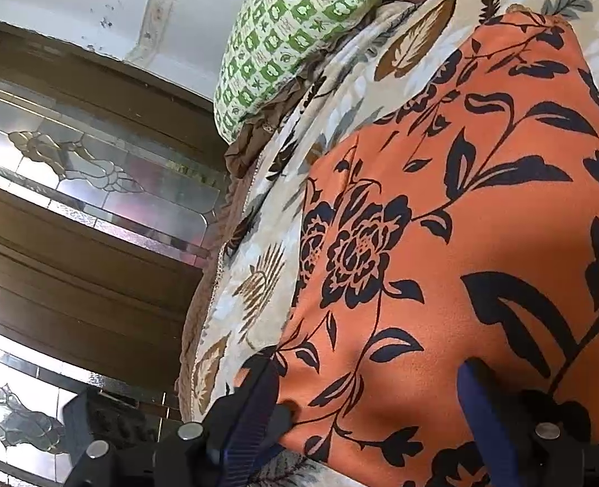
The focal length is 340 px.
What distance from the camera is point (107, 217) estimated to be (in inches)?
40.61

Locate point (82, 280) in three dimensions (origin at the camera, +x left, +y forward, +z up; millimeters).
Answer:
(721, 957, -102)

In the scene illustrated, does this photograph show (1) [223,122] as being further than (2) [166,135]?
No

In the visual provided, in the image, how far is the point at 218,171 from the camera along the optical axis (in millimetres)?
1215

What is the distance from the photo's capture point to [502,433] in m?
0.064

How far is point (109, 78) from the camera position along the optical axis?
104.5 centimetres

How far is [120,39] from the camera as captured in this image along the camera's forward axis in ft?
3.331

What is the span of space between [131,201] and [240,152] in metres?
0.588

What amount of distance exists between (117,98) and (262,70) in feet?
2.653

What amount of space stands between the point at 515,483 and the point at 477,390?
0.034 m

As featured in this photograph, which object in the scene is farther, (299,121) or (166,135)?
(166,135)

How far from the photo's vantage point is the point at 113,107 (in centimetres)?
106.1

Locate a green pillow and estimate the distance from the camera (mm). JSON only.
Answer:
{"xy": [291, 24], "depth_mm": 483}

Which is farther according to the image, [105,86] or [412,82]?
[105,86]

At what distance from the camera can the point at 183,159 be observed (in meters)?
1.171

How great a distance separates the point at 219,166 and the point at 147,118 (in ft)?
1.117

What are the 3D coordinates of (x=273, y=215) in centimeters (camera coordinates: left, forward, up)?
(4.0, 53.5, 4.4)

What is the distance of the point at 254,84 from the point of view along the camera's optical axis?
616 mm

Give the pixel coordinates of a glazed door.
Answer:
(52,157)
